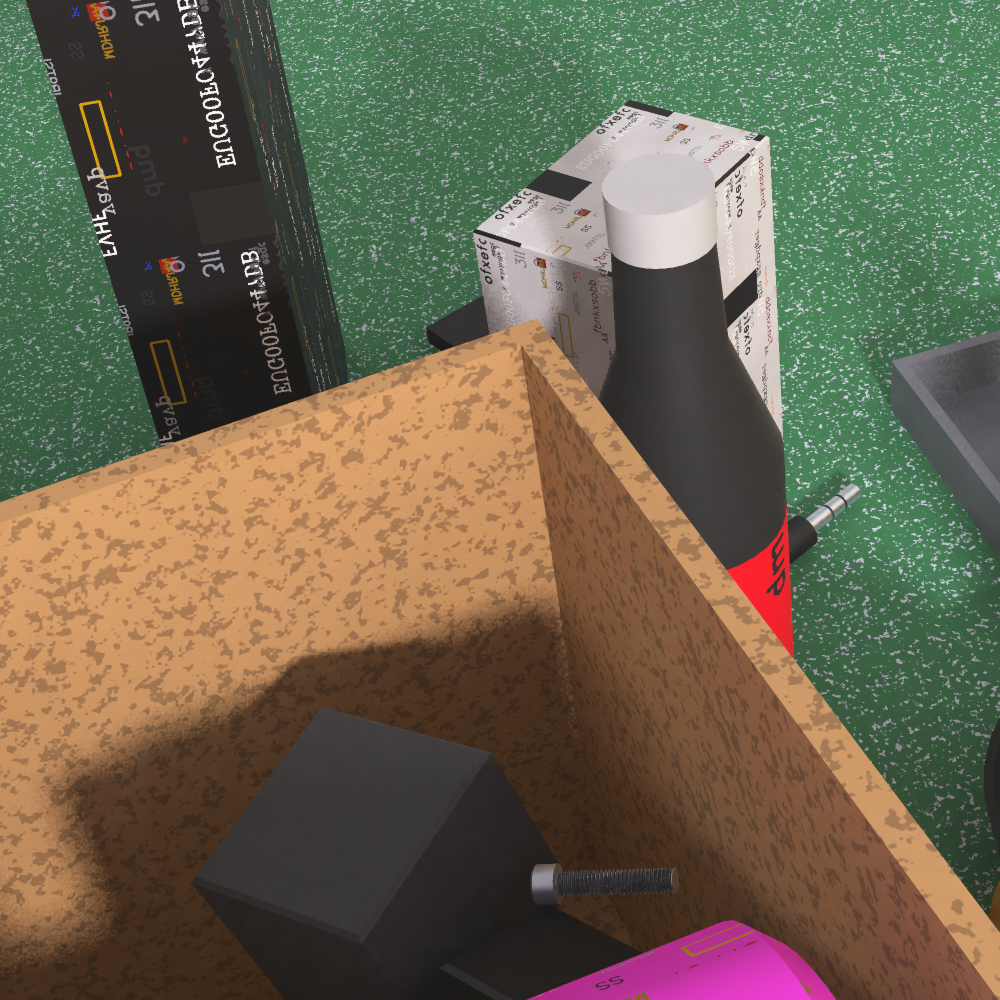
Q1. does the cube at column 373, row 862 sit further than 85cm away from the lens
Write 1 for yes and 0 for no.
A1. 0

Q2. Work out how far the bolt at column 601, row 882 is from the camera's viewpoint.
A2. ~47.1cm

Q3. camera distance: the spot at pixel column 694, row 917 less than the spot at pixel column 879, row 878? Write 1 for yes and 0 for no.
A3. 0

